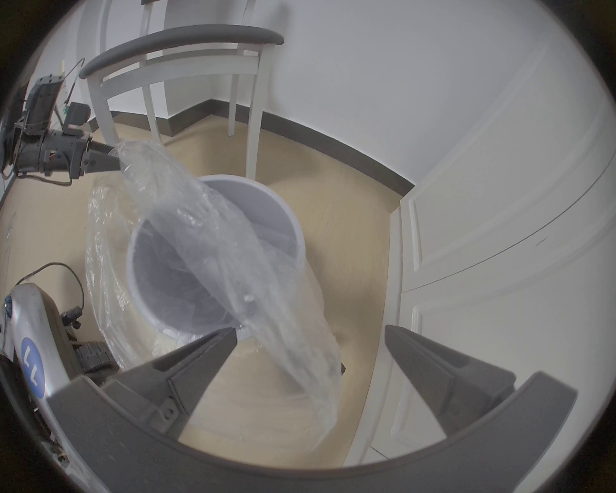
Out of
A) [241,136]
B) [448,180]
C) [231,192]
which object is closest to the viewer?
[231,192]

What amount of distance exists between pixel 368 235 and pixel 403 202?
19.9 cm

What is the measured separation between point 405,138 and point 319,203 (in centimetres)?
47.9

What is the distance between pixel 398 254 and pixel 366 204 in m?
0.258

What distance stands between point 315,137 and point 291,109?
17.0 cm

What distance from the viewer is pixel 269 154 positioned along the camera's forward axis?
64.0cm

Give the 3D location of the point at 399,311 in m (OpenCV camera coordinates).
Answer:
(0.252, 0.175, 0.400)

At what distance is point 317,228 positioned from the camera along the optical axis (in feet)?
1.769

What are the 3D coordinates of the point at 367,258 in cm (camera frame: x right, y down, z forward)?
(20.5, 3.7, 54.4)

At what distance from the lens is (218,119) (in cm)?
67.9

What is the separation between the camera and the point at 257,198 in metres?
0.250

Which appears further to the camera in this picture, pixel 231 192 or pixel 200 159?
pixel 200 159

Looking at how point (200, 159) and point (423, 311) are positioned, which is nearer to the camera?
point (423, 311)

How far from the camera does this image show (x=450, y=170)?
0.371m

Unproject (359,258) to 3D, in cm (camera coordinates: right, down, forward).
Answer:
(17.2, 3.7, 53.4)

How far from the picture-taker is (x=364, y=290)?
485mm

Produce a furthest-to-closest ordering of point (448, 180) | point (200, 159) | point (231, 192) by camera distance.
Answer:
point (200, 159), point (448, 180), point (231, 192)

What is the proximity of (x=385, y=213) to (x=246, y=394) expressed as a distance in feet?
2.585

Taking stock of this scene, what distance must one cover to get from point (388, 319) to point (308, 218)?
401mm

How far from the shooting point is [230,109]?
1.737 feet

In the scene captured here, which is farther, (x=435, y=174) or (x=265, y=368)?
(x=435, y=174)

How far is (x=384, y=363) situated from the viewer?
357 millimetres

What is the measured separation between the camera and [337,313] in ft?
1.414
